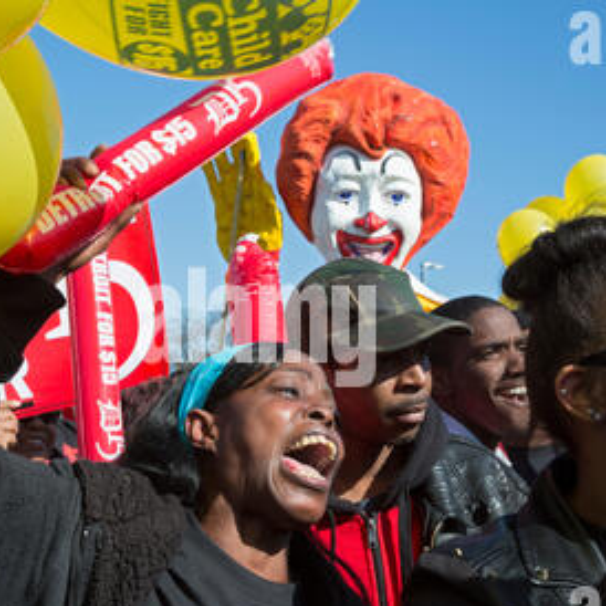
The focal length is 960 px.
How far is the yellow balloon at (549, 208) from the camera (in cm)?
671.9
